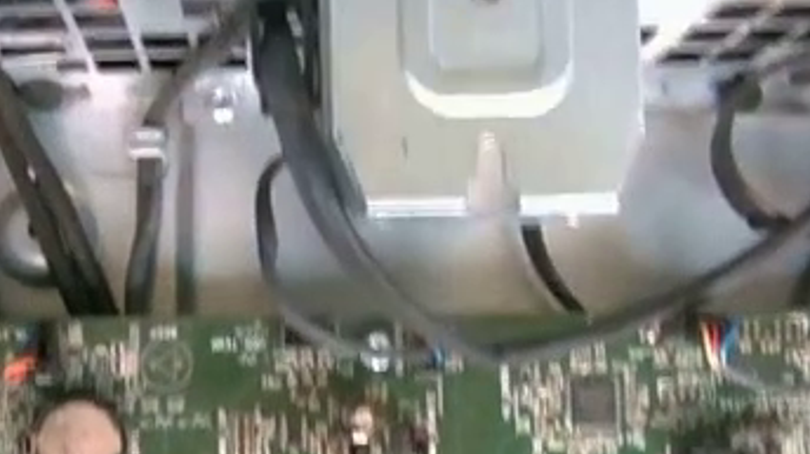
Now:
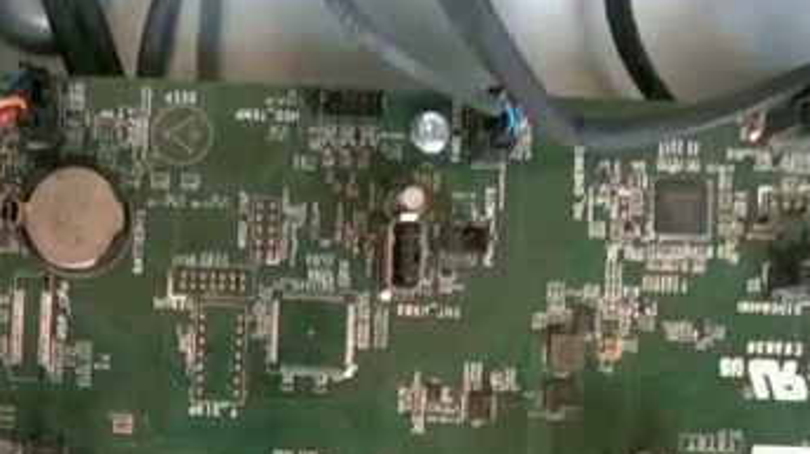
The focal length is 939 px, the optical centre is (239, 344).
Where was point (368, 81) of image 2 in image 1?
[323, 304]
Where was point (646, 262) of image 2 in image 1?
[566, 451]
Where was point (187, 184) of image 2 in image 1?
[173, 407]
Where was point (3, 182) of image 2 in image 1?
[17, 413]
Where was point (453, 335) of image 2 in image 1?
out of view
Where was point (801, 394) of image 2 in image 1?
out of view
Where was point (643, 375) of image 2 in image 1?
out of view
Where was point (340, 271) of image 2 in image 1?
out of view
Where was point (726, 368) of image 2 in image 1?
out of view
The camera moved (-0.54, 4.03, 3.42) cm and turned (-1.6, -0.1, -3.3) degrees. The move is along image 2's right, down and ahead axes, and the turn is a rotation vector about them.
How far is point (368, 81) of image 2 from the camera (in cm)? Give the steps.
In image 1: (323, 304)
Lens distortion: small
Without the rotation = (323, 304) rotated by (1.6, 0.1, 3.3) degrees = (328, 283)
Disparity in y = 283 - 81 = 202 px
Pixels from centre = 283 - 344 = -61 px
Depth = (focal length * move down - pixels from centre * move ahead) / disparity = (939 * 4.03 - (-61) * 3.42) / 202 = (3784.17 - (-208.62)) / 202 = 3992.79 / 202 = 19.8 cm
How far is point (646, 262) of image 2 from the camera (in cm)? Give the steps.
In image 1: (566, 451)
Lens distortion: small
Without the rotation = (566, 451) rotated by (1.6, 0.1, 3.3) degrees = (561, 443)
Disparity in y = 443 - 262 = 181 px
Pixels from centre = 443 - 344 = 99 px
Depth = (focal length * move down - pixels from centre * move ahead) / disparity = (939 * 4.03 - 99 * 3.42) / 181 = (3784.17 - 338.58) / 181 = 3445.59 / 181 = 19.0 cm
